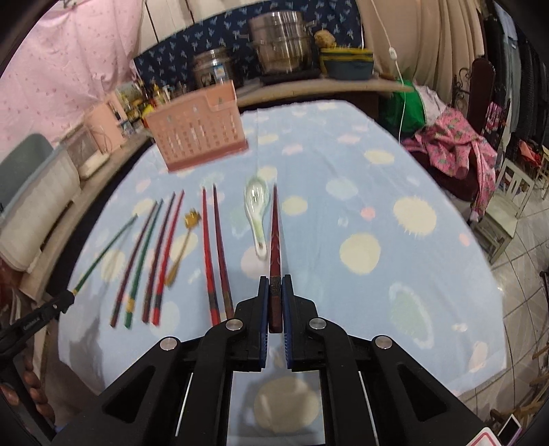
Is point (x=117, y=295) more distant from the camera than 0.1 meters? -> Yes
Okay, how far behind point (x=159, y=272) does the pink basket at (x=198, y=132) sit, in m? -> 0.121
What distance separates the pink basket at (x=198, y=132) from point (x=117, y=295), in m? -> 0.321
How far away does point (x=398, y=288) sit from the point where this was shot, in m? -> 0.175
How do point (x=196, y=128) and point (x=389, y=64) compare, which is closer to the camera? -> point (x=196, y=128)
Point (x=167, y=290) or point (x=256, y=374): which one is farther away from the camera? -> point (x=167, y=290)
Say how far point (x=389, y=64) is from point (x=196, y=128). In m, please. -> 1.159
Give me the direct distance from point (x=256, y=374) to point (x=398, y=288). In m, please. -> 0.151
